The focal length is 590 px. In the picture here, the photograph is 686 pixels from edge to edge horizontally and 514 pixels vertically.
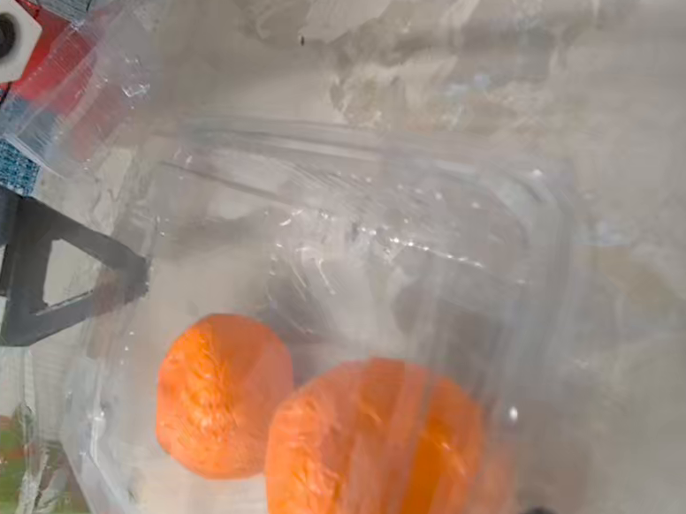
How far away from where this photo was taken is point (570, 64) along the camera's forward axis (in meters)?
0.189

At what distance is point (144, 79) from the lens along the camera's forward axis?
0.445m

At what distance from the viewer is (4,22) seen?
228 mm

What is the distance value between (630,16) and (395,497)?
137 millimetres

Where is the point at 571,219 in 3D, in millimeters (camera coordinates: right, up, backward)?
(59, 11, -178)

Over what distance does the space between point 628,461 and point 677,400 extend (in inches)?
0.67

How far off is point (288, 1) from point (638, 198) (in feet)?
0.696

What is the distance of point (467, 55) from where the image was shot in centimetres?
21.7

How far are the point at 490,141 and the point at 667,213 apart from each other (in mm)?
56

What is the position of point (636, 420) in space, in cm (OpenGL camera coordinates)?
(6.5, -3.4, -15.8)

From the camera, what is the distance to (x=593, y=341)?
168 mm

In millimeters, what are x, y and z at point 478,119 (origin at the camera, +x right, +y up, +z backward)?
(43, 43, -207)

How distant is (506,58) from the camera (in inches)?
8.07

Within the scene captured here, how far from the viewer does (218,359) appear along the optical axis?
0.761 ft

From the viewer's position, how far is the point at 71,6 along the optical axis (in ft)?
2.196

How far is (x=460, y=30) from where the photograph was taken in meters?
0.221

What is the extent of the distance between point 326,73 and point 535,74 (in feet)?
0.344
